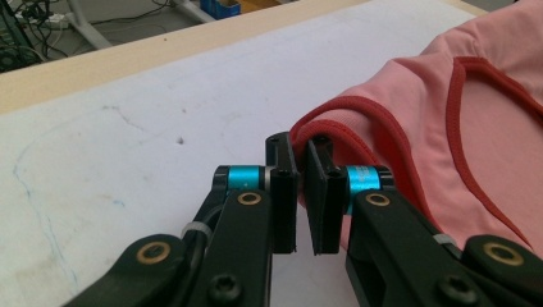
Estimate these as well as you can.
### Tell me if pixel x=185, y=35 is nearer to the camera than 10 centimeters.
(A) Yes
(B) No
B

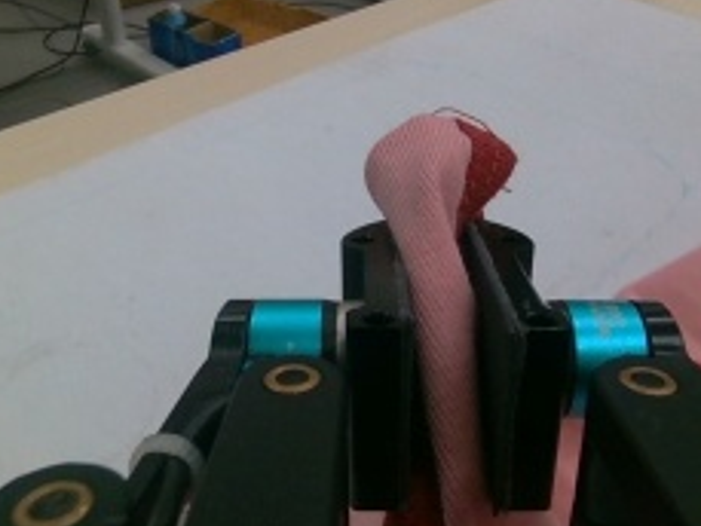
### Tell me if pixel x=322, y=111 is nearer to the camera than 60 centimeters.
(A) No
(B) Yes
B

